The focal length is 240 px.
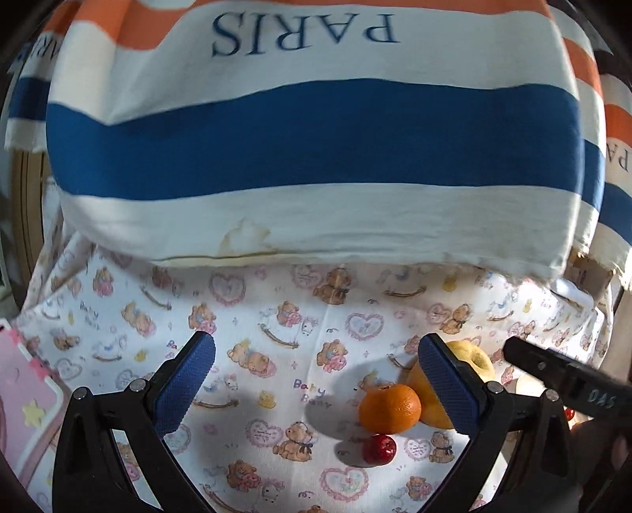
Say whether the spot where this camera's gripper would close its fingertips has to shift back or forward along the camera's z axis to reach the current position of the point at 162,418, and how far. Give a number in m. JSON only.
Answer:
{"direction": "back", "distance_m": 0.075}

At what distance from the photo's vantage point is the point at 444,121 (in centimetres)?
10.4

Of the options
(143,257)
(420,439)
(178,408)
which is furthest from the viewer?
(420,439)

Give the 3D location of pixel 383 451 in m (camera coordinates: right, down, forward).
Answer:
(0.051, 0.139, 0.133)

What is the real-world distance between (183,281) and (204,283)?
23mm

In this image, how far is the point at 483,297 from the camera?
0.200 meters

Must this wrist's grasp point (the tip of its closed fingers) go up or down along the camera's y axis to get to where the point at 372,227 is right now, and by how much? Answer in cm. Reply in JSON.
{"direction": "up", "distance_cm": 5.4}

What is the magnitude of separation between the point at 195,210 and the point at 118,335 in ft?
0.627

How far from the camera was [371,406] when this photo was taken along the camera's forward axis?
159mm

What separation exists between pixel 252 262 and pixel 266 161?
57 millimetres

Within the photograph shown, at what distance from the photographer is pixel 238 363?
20.8 cm

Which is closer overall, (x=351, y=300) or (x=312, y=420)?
(x=312, y=420)

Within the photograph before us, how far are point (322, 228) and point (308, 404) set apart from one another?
15.3cm

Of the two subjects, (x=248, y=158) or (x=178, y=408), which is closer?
(x=178, y=408)

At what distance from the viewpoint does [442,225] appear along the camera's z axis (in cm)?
11.8

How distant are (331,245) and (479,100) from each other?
0.417ft

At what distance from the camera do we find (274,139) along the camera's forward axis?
12.1cm

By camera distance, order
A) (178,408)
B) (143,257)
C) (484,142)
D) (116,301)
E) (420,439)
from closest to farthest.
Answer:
(178,408)
(484,142)
(143,257)
(420,439)
(116,301)

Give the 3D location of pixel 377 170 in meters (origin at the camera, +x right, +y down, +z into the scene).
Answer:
(0.033, -0.050, 0.120)

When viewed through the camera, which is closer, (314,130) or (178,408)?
(178,408)

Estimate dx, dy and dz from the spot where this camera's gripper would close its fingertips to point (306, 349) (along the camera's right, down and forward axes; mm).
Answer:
(-8, 48, 93)

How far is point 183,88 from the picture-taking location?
0.108 meters

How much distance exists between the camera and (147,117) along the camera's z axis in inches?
4.38

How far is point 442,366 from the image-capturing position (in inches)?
3.21

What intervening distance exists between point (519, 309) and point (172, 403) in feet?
1.045

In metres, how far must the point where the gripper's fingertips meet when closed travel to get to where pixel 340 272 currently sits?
0.078

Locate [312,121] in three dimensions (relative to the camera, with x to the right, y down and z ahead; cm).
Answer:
(-0.1, -7.8, 11.7)
